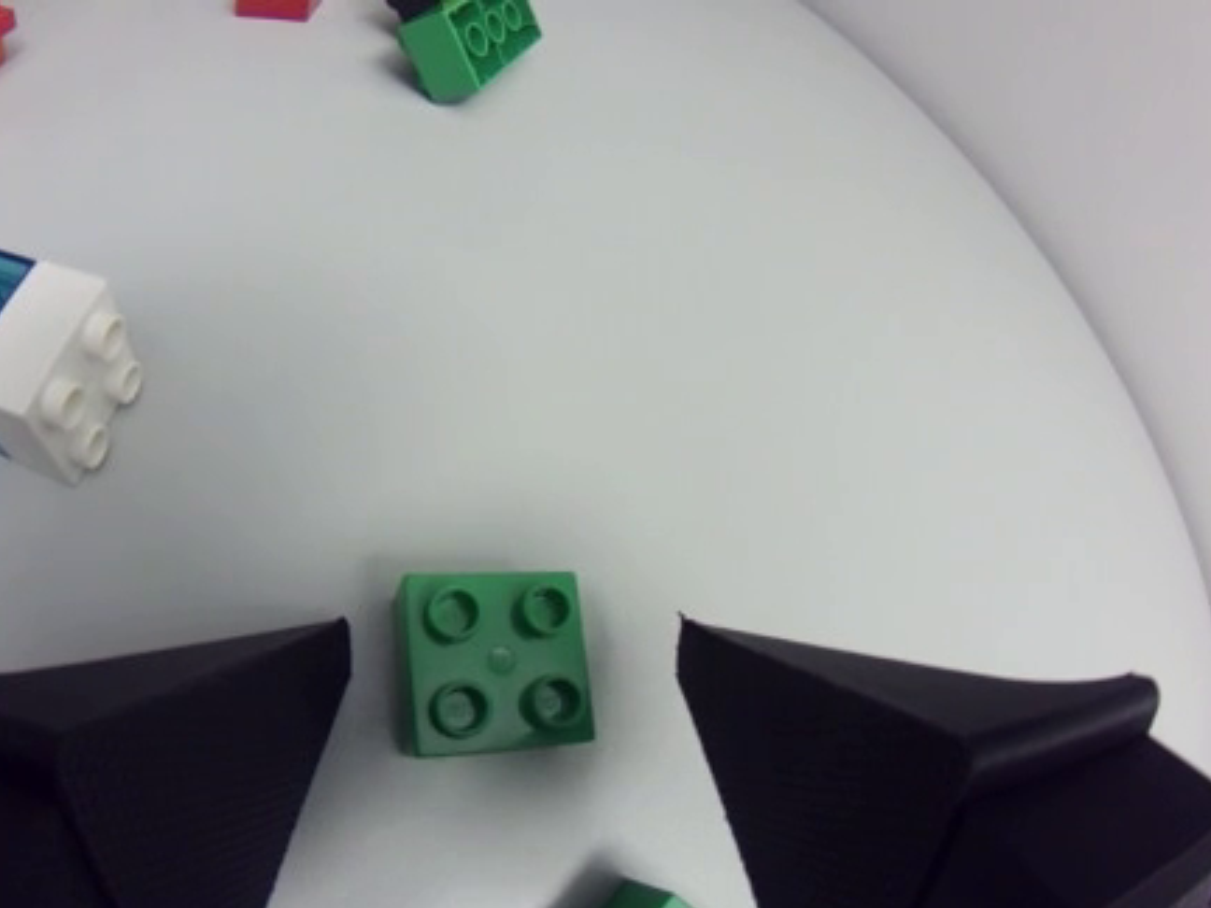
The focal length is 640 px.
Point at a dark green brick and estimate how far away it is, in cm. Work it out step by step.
Pixel: (494, 671)
Edges: (402, 667), (584, 654)
Span in pixels = √((584 - 402)² + (667 - 654)²) = 182 px
Real span ≈ 3.1 cm
Distance from the camera = focal length · real span / span in pixels = 640 · 3.1 / 182 = 10.9 cm
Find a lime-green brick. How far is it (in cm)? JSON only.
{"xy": [469, 37], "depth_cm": 18.1}
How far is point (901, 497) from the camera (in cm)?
18.0
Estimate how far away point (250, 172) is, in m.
0.157
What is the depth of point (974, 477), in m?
0.199
